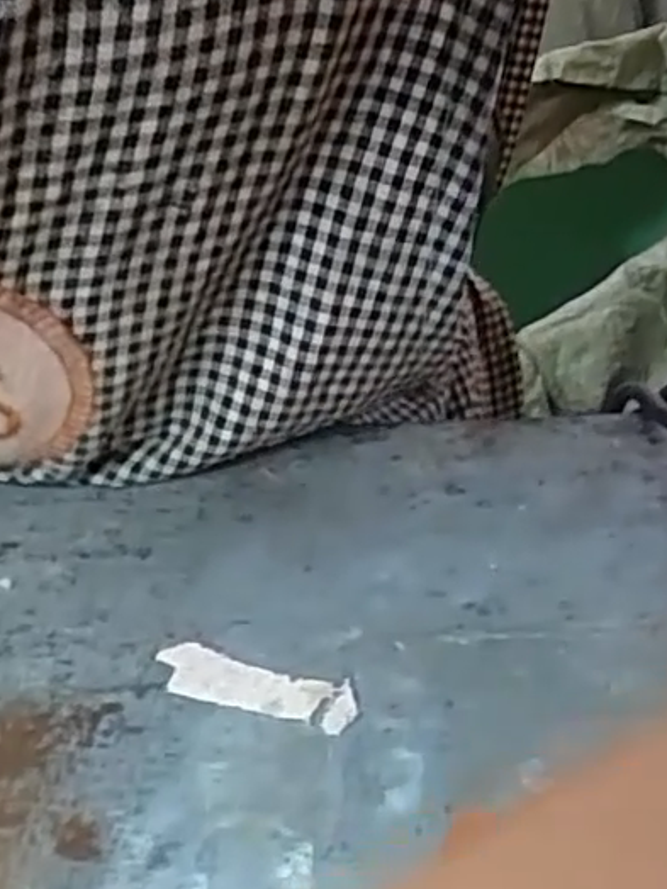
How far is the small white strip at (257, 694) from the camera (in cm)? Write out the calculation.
Edges: (155, 660), (359, 712)
Actual size ≈ 3.8 cm
Size in pixels = √((359 - 155)² + (712 - 660)²) = 211 px
Focal length ≈ 1030 px
Distance from the camera = focal length · actual size / size in pixels = 1030 · 3.8 / 211 = 18.5 cm
